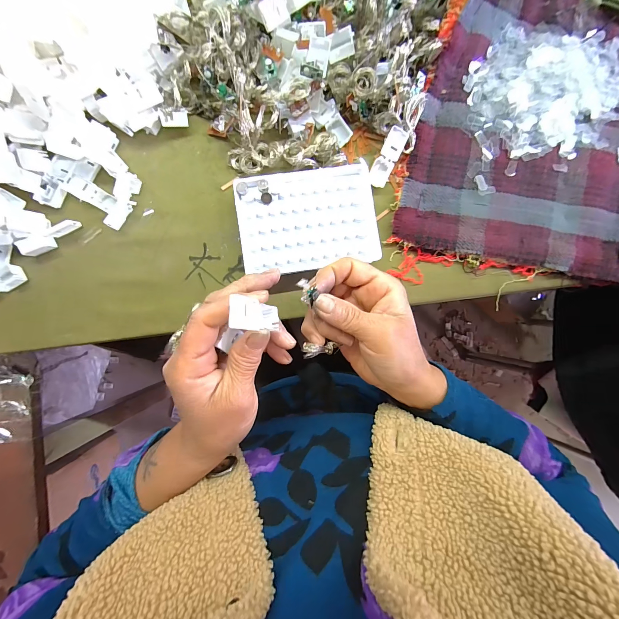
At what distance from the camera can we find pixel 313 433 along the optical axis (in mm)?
288

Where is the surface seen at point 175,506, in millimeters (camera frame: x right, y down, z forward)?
(-101, 147, 213)

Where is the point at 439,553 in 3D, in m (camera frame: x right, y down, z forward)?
(0.078, 0.148, 0.173)

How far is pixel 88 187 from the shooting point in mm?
279

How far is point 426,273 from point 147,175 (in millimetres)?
305

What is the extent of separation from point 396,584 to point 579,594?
0.289 ft

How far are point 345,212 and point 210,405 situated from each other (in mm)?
207

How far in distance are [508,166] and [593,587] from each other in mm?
330

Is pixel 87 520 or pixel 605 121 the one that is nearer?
pixel 87 520

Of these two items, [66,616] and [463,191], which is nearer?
[66,616]

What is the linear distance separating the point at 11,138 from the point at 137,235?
133 mm

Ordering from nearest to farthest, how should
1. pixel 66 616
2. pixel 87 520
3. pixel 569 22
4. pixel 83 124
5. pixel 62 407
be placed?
1. pixel 66 616
2. pixel 87 520
3. pixel 83 124
4. pixel 569 22
5. pixel 62 407

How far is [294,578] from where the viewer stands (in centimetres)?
17.7

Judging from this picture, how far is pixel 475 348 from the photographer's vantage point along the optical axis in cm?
107.3

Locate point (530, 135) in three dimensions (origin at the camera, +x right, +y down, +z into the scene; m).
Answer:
(0.227, -0.179, 0.293)

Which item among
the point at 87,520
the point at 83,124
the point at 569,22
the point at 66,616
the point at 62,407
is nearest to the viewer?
the point at 66,616

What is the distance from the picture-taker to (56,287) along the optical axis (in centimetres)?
28.4

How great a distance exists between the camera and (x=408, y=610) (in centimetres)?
12.5

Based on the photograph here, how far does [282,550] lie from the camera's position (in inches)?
7.71

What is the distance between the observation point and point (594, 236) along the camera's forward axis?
29.5cm

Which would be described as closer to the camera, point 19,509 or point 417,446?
point 417,446

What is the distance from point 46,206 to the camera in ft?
0.912

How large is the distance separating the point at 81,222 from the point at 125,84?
13.7 cm
